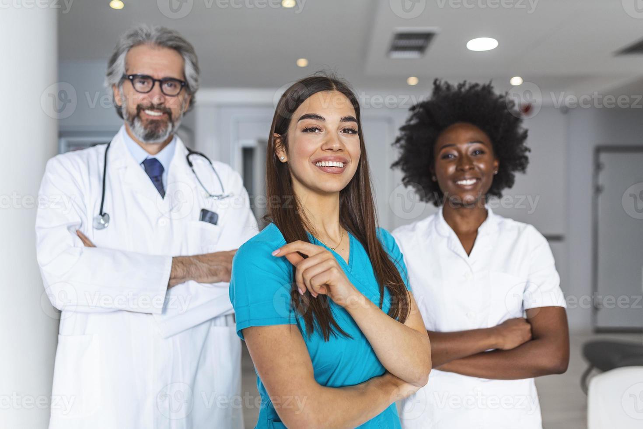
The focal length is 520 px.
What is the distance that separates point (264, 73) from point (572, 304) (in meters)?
4.63

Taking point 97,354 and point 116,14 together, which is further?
point 116,14

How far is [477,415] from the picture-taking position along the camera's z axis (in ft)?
5.06

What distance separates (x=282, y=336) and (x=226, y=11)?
319 centimetres

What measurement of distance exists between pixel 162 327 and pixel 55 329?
70 centimetres

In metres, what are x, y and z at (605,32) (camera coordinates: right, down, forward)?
(2.03, -1.30, 3.69)

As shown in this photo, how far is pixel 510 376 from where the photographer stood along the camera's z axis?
5.01ft

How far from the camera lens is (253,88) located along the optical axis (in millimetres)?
6223

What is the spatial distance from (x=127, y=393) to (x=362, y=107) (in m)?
5.18

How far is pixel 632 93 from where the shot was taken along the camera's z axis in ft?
19.0

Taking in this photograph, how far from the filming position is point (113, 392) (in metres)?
1.61

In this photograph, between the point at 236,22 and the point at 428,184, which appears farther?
the point at 236,22

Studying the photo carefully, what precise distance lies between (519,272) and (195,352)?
109 cm

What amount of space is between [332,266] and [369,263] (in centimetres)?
25

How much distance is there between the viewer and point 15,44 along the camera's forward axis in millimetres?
1791

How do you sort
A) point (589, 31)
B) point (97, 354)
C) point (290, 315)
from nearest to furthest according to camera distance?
1. point (290, 315)
2. point (97, 354)
3. point (589, 31)

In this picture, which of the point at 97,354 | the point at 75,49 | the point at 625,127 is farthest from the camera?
the point at 625,127

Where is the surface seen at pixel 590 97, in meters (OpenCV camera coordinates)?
(3.21, -1.40, 6.16)

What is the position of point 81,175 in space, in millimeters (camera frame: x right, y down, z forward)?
(-800, -131, 1723)

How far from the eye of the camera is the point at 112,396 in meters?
1.60

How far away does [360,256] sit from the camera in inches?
48.9

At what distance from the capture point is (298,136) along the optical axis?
117 cm
